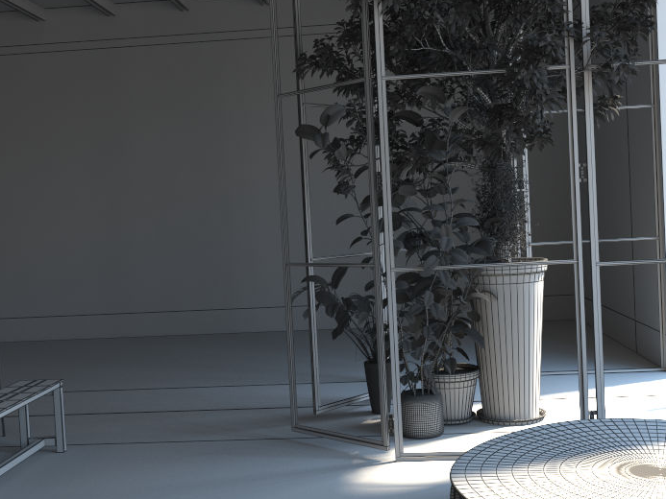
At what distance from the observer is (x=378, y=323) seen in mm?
5036

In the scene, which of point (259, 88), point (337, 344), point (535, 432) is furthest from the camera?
point (259, 88)

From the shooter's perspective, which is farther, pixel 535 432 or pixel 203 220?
pixel 203 220

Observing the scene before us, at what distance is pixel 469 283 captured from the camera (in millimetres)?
5453

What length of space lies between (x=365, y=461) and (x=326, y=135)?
76.2 inches

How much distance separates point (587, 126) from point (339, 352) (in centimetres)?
477

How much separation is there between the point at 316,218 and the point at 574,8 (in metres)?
4.02

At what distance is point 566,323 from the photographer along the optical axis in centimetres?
1036

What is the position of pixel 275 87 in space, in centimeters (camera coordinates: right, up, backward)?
(-37, 105, -552)

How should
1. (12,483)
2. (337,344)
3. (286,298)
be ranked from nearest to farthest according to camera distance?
(12,483)
(286,298)
(337,344)

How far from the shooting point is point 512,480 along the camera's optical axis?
345 cm

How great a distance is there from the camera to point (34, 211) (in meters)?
11.1

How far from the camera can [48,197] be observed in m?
11.1

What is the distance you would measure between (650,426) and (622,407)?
2.05 m

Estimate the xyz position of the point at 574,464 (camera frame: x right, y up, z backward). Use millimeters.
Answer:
(1018, -910, -3610)

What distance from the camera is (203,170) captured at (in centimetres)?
1096

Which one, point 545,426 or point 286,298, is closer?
point 545,426

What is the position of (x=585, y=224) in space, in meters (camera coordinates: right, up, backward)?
(2.99, 0.30, -10.09)

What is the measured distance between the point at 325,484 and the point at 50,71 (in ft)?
26.8

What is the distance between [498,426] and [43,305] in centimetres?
737

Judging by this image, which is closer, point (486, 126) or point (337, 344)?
point (486, 126)

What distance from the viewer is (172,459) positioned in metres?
5.32

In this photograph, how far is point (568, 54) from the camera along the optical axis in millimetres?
4867
